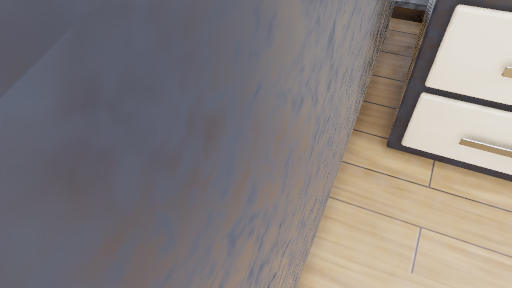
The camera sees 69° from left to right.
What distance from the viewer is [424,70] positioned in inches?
37.17

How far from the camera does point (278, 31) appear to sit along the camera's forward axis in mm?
274

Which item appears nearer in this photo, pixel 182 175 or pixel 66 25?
pixel 66 25

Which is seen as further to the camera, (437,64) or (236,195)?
(437,64)

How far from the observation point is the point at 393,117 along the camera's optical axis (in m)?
1.32

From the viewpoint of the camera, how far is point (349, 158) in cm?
124.6

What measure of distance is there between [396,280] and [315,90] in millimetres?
766

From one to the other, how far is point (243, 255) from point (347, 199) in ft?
2.80

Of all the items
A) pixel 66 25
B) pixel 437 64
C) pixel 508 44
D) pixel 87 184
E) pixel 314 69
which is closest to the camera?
pixel 66 25

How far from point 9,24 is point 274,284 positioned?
59.3cm

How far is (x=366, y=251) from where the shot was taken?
3.504 ft

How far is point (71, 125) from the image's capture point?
117 millimetres

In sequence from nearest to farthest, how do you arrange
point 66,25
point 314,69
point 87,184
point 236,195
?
point 66,25 → point 87,184 → point 236,195 → point 314,69

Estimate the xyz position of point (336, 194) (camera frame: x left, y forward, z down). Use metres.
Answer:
(-0.254, 1.177, 0.159)

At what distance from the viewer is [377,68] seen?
1464 millimetres

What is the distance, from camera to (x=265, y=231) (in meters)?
0.43

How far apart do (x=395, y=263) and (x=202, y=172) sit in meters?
0.98

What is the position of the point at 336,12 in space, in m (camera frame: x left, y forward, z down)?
(-0.098, 0.454, -0.160)

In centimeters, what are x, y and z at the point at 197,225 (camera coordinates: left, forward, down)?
(3.7, 23.6, 5.2)

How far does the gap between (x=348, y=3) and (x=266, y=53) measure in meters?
0.30

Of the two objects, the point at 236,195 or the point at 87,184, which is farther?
the point at 236,195

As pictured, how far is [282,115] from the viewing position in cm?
35.4

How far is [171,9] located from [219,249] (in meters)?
0.20
